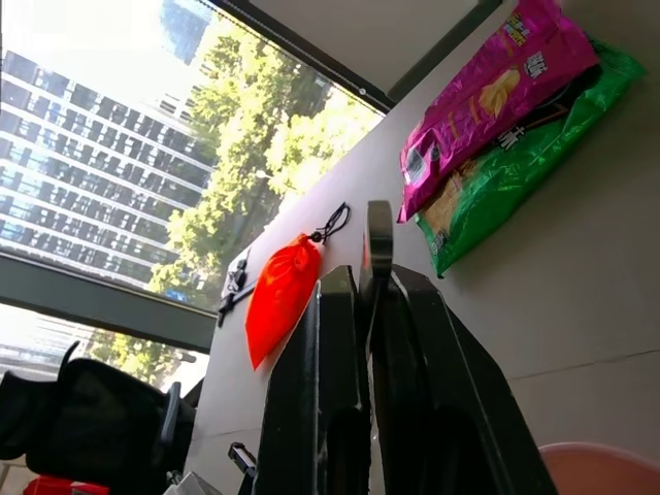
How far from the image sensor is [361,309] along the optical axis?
0.075 meters

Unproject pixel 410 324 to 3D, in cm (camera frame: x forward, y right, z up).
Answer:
(7.0, 1.4, -1.2)

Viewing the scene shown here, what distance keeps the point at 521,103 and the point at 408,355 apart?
307mm

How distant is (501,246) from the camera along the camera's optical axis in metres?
0.340

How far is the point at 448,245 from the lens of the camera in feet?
1.124

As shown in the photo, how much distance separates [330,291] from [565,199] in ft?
0.953

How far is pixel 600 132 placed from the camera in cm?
30.0

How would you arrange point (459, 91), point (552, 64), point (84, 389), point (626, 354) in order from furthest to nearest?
1. point (84, 389)
2. point (459, 91)
3. point (552, 64)
4. point (626, 354)

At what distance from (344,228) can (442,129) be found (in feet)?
0.770

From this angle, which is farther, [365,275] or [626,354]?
[626,354]

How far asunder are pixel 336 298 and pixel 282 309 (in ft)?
1.642

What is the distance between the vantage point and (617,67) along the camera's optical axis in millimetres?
279

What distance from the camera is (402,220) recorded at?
0.404 m

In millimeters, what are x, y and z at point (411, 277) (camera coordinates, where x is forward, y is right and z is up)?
(82, 16, -5)

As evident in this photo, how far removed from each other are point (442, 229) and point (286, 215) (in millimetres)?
501

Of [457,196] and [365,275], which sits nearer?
[365,275]

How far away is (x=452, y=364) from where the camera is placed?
0.206ft

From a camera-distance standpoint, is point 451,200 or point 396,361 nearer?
point 396,361

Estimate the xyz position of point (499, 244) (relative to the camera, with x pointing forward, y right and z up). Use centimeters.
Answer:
(34.3, 14.0, 0.8)

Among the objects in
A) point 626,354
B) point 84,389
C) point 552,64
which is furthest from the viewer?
point 84,389

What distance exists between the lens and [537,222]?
12.57 inches

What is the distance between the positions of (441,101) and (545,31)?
113 millimetres

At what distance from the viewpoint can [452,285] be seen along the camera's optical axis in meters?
0.372
